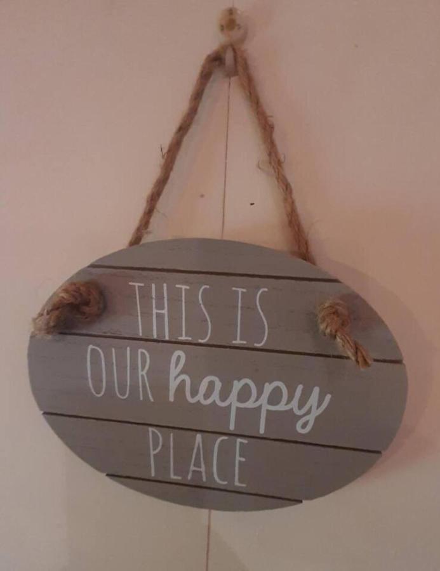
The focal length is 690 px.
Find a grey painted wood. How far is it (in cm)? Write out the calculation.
Position in the image: (221, 374)
Endpoints: (28, 351), (404, 404)
Span in the image = sqrt((404 - 28)^2 + (404 - 351)^2) = 380 px
Real span ≈ 25.3 cm
Distance = focal length * real span / span in the image = 690 * 25.3 / 380 = 45.9 cm
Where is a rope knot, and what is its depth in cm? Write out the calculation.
Position in the image: (70, 308)
Endpoints: (33, 329), (101, 290)
Span in the image = sqrt((101 - 33)^2 + (329 - 290)^2) = 78 px
Real span ≈ 5.2 cm
Distance = focal length * real span / span in the image = 690 * 5.2 / 78 = 46.0 cm
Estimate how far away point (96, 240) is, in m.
0.51
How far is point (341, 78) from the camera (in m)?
0.46
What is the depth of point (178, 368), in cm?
46.7
